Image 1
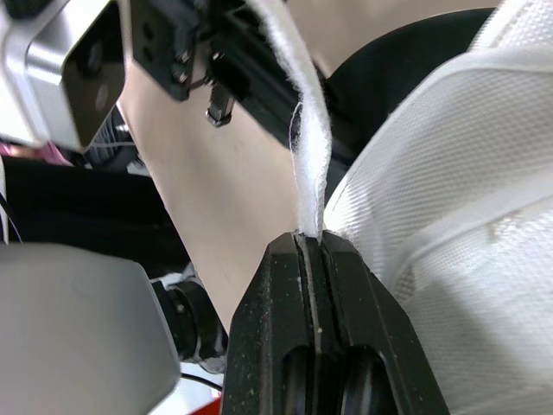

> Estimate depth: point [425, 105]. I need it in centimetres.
8 cm
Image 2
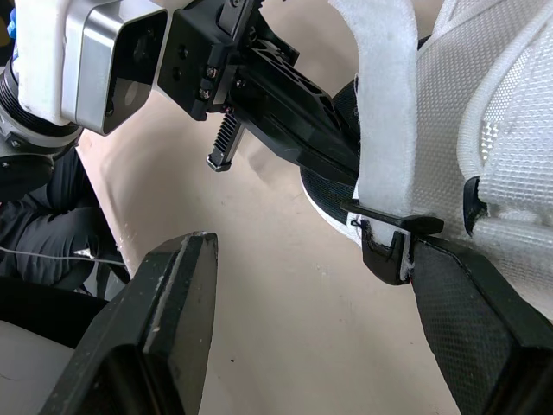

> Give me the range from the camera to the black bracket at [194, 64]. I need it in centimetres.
14 cm
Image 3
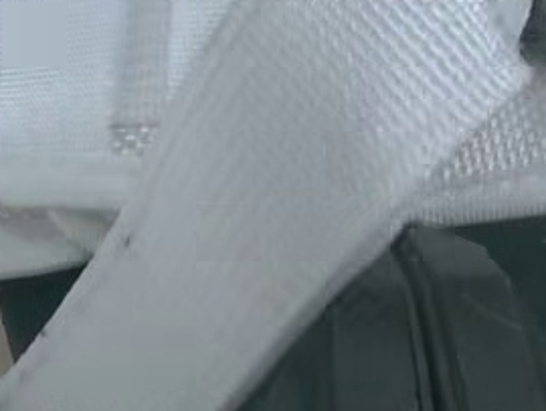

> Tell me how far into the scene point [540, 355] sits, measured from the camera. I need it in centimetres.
7 cm
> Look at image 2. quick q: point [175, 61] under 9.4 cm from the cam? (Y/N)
N
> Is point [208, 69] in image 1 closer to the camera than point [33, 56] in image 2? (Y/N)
N
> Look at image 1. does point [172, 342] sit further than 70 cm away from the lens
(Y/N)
N
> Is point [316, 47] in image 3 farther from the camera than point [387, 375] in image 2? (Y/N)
N
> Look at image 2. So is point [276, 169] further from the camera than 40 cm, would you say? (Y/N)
N
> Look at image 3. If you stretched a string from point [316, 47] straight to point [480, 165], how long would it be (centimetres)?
3 cm
